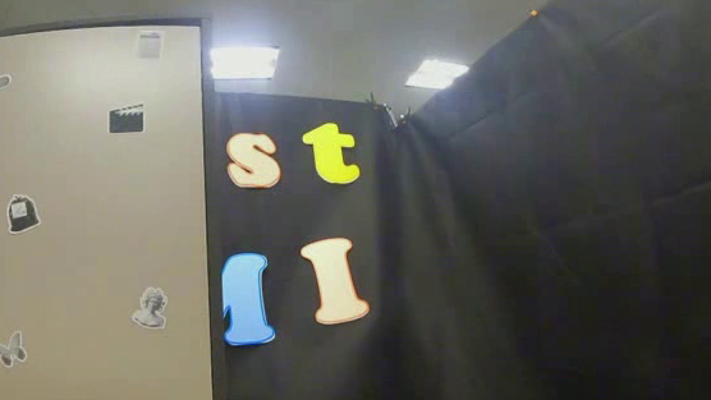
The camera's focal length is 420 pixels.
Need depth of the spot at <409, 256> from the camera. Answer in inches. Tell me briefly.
52.1 inches or so.

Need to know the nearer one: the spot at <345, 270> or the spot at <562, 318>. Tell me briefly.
Going with the spot at <562, 318>.

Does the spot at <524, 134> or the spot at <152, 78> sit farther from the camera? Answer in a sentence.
My answer is the spot at <524, 134>.

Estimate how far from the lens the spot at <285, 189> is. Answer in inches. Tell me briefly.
Around 55.5 inches.

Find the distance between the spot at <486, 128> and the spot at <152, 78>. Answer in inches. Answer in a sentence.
I get 36.2 inches.

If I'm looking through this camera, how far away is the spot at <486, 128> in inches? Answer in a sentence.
I'd estimate 45.6 inches.

